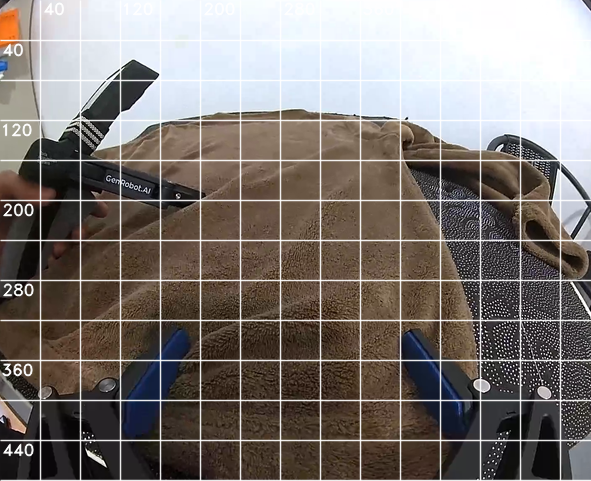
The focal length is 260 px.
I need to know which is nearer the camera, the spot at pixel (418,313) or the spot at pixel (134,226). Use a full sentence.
Of the spot at pixel (418,313) and the spot at pixel (134,226), nearest the camera position is the spot at pixel (418,313).
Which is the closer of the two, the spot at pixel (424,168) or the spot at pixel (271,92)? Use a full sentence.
Of the spot at pixel (424,168) and the spot at pixel (271,92), the one in front from the camera's view is the spot at pixel (424,168).
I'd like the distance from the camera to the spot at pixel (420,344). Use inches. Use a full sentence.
The range from the camera to the spot at pixel (420,344) is 4 in.
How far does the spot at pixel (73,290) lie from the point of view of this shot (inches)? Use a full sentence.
The range from the camera to the spot at pixel (73,290) is 5 in.
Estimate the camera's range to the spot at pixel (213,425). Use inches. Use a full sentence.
The spot at pixel (213,425) has a depth from the camera of 3 in.
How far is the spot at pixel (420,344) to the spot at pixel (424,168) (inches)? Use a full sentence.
As the crow flies, the spot at pixel (420,344) to the spot at pixel (424,168) is 12 in.
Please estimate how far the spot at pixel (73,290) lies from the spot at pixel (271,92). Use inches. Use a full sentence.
Going straight from the spot at pixel (73,290) to the spot at pixel (271,92) covers 29 in.
